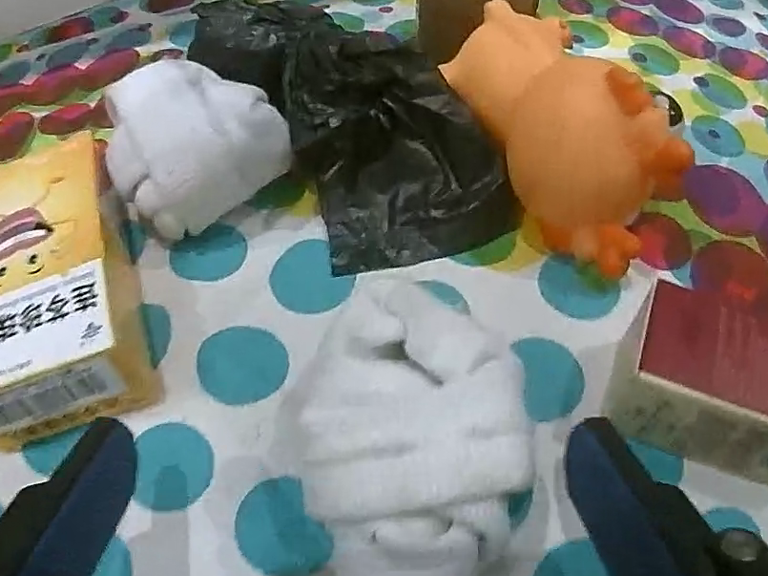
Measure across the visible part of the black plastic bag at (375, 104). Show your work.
Physical size ≈ 4.8 cm
Endpoints: (296, 158), (433, 66)
Size in pixels = √((433 − 296)² + (158 − 66)²) = 165 px
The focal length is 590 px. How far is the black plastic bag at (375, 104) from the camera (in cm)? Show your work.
Distance = focal length × physical size ÷ size in pixels = 590 × 4.8 ÷ 165 = 17.2 cm
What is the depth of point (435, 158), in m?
0.172
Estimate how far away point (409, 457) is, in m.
0.103
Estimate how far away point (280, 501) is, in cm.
13.0
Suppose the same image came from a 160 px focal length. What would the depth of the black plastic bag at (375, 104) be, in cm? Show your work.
Distance = focal length × physical size ÷ size in pixels = 160 × 4.8 ÷ 165 = 4.7 cm
